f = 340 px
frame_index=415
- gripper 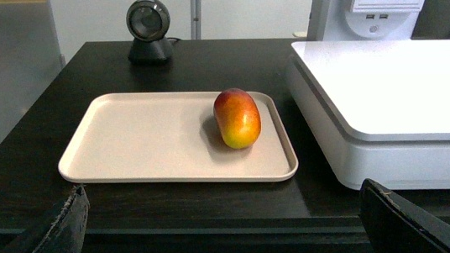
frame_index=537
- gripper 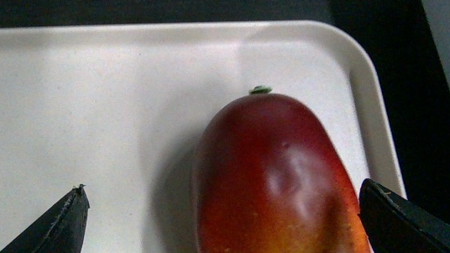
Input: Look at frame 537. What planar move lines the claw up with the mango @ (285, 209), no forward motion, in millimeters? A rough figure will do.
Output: Translate 19 mm to the right and 6 mm down.
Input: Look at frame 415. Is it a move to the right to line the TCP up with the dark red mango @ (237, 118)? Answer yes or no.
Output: yes
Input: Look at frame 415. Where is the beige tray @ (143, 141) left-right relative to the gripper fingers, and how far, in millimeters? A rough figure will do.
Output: That's 77 mm to the left.
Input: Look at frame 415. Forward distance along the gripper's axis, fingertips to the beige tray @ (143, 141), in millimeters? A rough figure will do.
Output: Something like 325 mm.
